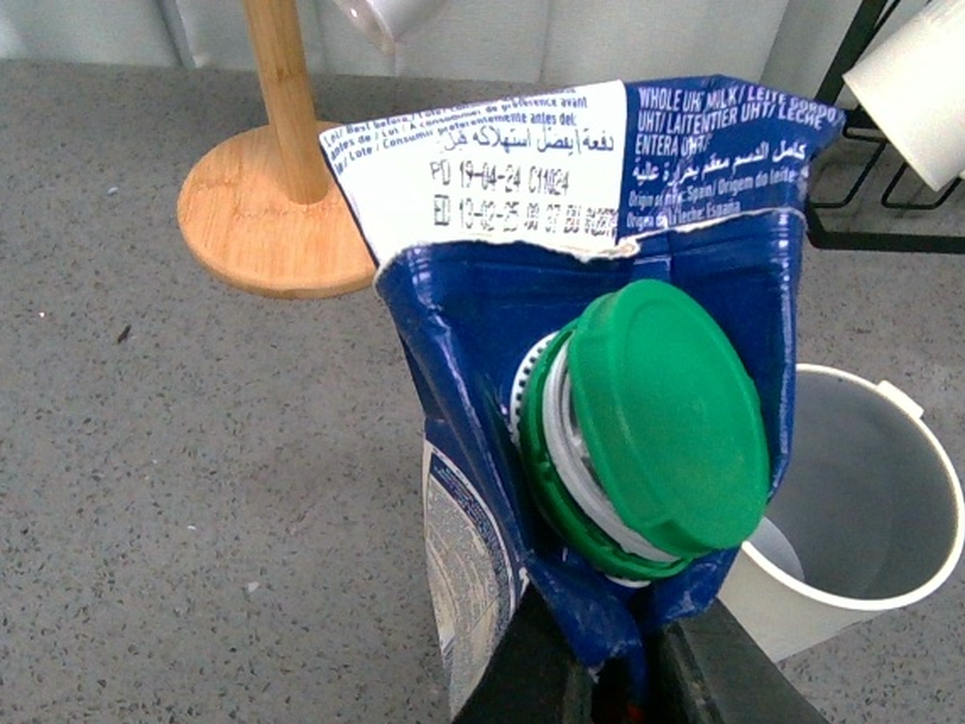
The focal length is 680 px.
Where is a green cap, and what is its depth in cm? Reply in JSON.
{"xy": [663, 389], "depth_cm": 6.7}
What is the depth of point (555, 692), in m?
0.065
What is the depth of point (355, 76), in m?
0.444
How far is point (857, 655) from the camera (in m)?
0.270
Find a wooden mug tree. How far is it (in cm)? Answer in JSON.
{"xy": [264, 219], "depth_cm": 34.5}
